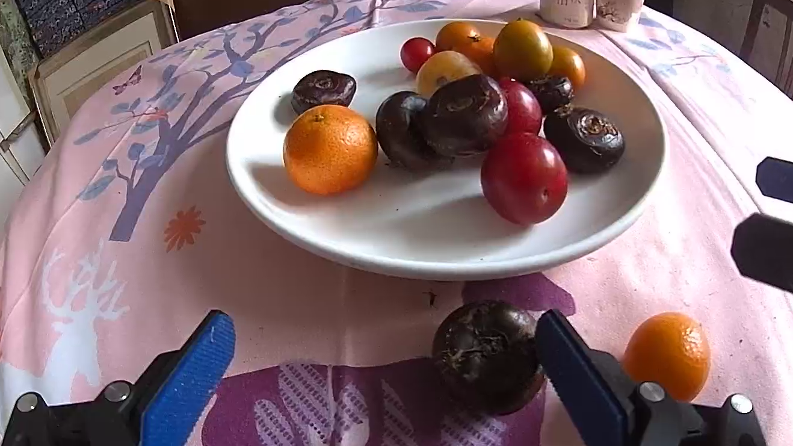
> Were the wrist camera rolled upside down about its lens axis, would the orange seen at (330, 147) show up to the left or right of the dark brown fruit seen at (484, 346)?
right
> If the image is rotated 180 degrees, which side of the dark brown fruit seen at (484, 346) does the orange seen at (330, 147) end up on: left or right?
right
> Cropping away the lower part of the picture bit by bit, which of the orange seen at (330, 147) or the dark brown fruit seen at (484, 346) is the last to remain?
the orange
